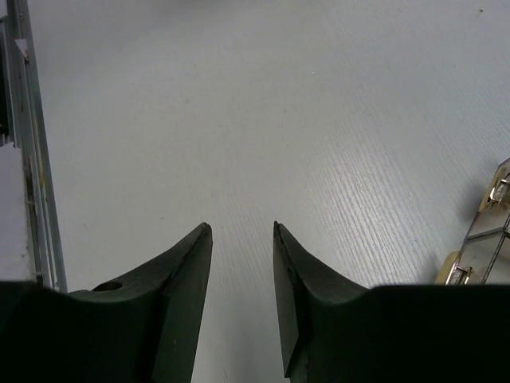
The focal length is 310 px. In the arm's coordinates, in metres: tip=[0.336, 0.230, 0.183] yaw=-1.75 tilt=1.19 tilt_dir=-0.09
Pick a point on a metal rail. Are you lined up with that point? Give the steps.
Metal rail: at (28, 160)
Where the gripper would land if it went straight down: (284, 261)
Gap right in the image ≈ -0.344 m
Gap up in the image ≈ 0.134 m
Image right, in the arm's axes = (cos(yaw), sin(yaw)) = (cos(-1.75), sin(-1.75)) = (-0.178, -0.984)
Image up, in the arm's axes = (-sin(yaw), cos(yaw)) = (0.984, -0.178)
Move = gap right · image right + gap up · image up = -0.344 · (-0.178, -0.984) + 0.134 · (0.984, -0.178) = (0.193, 0.315) m
Goal = tip + move = (0.336, 0.230) + (0.193, 0.315) = (0.529, 0.545) m
Distance to move = √(0.193² + 0.315²) = 0.369 m
Lined up (within 0.02 m)? 0.369 ≥ 0.02, so no
